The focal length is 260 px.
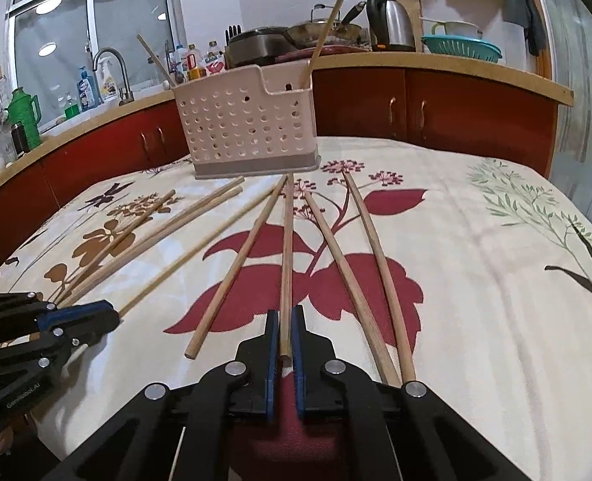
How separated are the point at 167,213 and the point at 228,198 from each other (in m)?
0.078

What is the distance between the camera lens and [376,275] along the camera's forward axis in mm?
164

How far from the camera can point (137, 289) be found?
176 millimetres

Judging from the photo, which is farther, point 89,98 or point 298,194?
point 89,98

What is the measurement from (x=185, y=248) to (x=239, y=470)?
0.597ft

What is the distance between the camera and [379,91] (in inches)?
22.06

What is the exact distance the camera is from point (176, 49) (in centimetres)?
103.9

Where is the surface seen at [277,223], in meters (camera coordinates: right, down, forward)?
(-0.016, -0.015, 0.229)

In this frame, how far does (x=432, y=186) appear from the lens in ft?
0.860

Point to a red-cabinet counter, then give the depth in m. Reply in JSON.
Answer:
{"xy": [451, 108], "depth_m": 0.469}

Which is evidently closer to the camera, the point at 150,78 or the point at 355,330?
the point at 355,330

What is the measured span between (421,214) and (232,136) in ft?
0.805

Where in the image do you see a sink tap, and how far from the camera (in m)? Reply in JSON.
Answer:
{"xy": [125, 81], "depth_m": 0.897}

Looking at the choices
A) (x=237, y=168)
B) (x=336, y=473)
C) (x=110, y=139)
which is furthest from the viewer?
(x=110, y=139)

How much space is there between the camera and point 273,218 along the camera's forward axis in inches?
9.36

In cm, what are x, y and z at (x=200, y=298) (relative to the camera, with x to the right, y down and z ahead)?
(-6.4, 3.8, 16.3)

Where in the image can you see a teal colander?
[463, 48]

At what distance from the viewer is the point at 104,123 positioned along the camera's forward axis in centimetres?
60.8

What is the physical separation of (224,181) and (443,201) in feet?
0.890

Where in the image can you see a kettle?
[391,23]

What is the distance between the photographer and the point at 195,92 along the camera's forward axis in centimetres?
28.1
